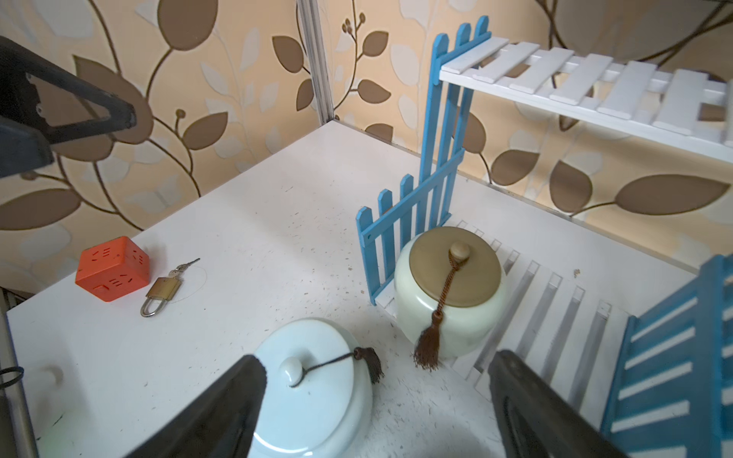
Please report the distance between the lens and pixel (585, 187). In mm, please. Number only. 455
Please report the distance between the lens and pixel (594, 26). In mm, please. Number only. 340
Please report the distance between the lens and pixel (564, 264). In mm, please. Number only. 422
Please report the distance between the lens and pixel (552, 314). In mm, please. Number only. 359
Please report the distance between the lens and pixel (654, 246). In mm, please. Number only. 428
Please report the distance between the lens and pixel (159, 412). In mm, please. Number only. 307
